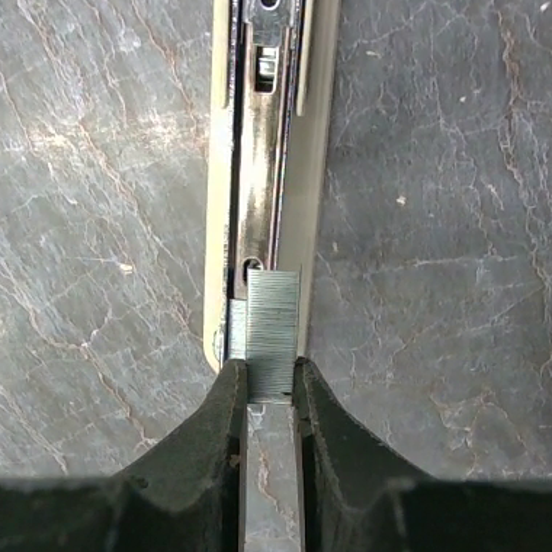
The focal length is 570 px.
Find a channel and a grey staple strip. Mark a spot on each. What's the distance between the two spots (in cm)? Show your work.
Channel: pixel (260, 172), depth ≈ 14.6 cm
Grey staple strip: pixel (273, 334), depth ≈ 14.1 cm
Difference in the image plane ≈ 4.2 cm
Depth difference = 14.6 - 14.1 = 0.5 cm
Distance = √(difference in the image plane² + depth difference²) = √(4.2² + 0.5²) = 4.2 cm
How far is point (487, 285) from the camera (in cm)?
19.0
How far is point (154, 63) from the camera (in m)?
0.163
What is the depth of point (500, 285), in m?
0.190
